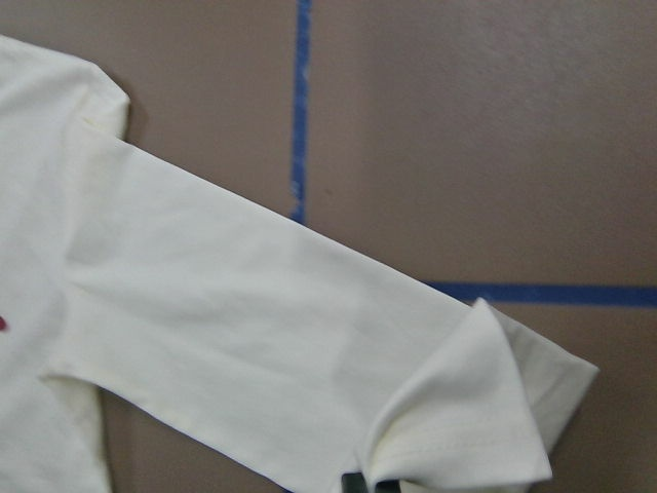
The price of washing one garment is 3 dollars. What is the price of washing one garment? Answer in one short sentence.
Washing one garment costs 3 dollars.

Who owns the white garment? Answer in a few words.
Can't tell from the photo.

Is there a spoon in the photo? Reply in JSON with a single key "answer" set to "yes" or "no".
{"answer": "no"}

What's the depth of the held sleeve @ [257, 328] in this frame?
Close to 11.2 in.

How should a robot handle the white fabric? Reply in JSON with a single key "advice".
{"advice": "Grip it firmly but gently and move it slowly so that it doesn't bunch up or snag."}

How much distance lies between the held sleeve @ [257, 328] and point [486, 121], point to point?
About 7.0 in.

